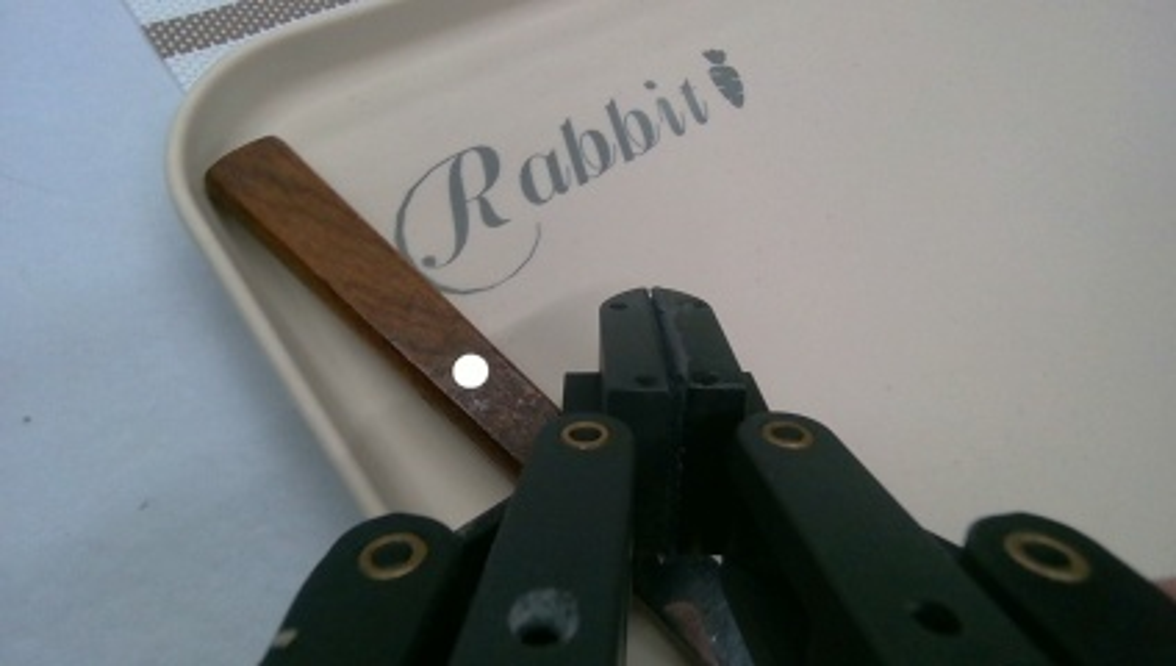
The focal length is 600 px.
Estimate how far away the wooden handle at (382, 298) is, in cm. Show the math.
Actual size ≈ 1.5 cm
Edge pixels: (355, 327), (412, 267)
Apparent size = √((412 − 355)² + (327 − 267)²) = 83 px
Distance = focal length × actual size / apparent size = 600 × 1.5 / 83 = 10.8 cm
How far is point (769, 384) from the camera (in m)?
0.12
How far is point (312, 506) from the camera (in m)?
0.10
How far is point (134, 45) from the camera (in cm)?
13.4
